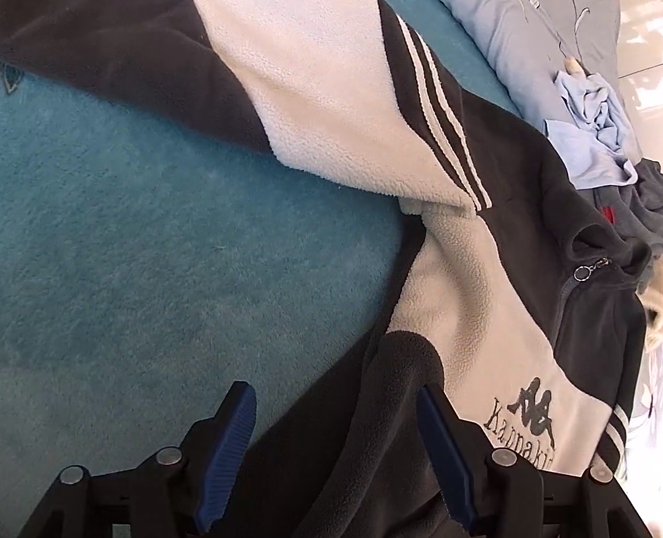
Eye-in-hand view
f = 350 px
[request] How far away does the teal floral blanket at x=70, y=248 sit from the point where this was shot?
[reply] It's 11.3 centimetres away.
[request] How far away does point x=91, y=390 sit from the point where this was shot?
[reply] It's 10.9 centimetres away.
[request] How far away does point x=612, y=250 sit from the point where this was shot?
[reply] It's 26.2 centimetres away.
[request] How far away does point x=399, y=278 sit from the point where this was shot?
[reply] It's 19.8 centimetres away.
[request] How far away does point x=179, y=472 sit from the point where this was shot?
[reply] It's 6.5 centimetres away.
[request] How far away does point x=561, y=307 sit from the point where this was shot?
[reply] It's 29.2 centimetres away.
